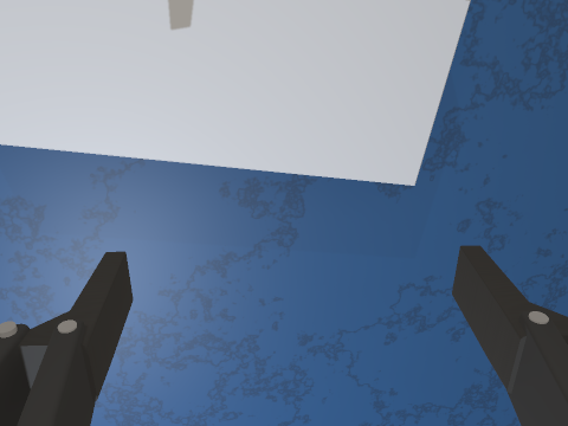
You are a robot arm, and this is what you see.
the box at <201, 79> depth	230 mm.
depth order the surface at <180, 152> vs the surface at <323, 275> - farther	The surface at <323, 275>.
depth of the surface at <331, 318>	353 mm.
shallower of the surface at <310, 25> and the surface at <126, 408>	The surface at <310, 25>.
distance between the surface at <516, 284> and the surface at <323, 275>	138 mm.
the surface at <516, 284> depth (from camera)	369 mm.
the surface at <220, 415> z distance from camera	372 mm.
